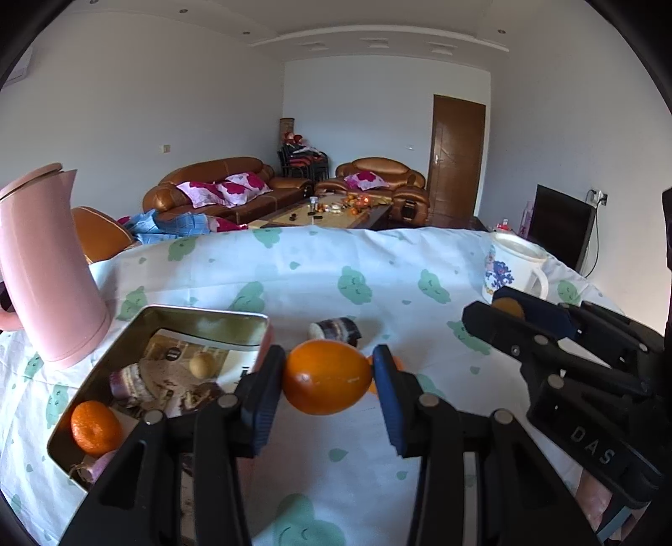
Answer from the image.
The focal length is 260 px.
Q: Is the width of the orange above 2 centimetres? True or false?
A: true
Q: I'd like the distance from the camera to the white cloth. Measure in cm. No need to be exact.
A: 36 centimetres
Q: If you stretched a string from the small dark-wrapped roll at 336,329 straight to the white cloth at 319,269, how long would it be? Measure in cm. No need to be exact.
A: 15 centimetres
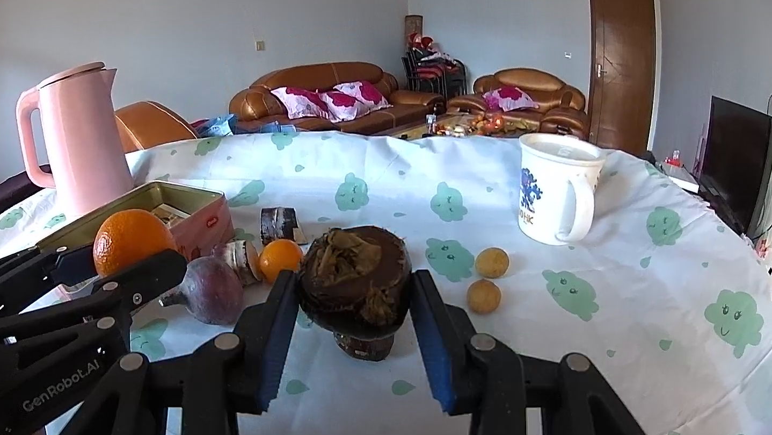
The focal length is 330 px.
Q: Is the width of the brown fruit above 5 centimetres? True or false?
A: false
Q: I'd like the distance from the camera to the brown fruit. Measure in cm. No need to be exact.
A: 11 centimetres
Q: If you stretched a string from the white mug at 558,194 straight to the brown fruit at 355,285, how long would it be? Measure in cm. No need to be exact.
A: 26 centimetres
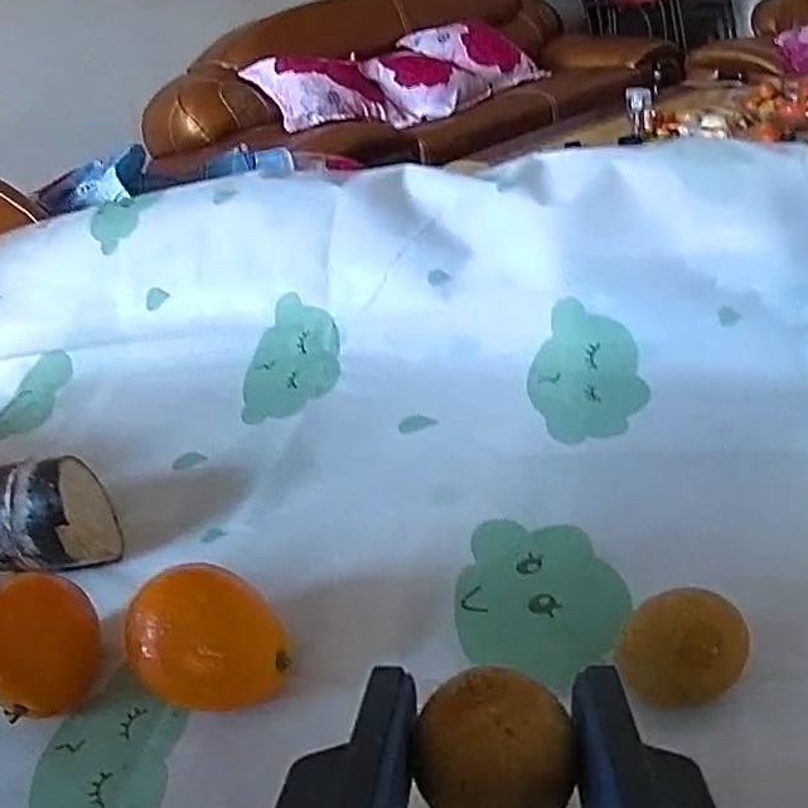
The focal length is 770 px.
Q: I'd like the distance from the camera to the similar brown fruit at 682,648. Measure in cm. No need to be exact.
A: 16 centimetres
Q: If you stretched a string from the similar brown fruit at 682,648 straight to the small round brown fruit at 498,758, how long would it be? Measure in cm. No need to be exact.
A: 7 centimetres
